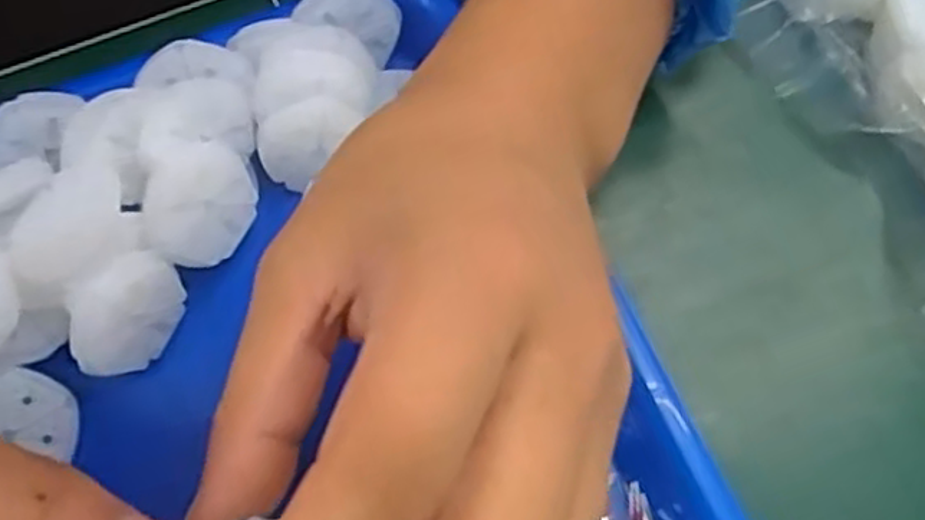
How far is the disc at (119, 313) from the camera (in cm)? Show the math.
Edge pixels: (126, 252), (126, 373)
Actual size ≈ 3.6 cm
Size in the image = 373 - 252 = 121 px
Focal length ≈ 910 px
Distance = focal length × actual size / size in the image = 910 × 3.6 / 121 = 27.1 cm
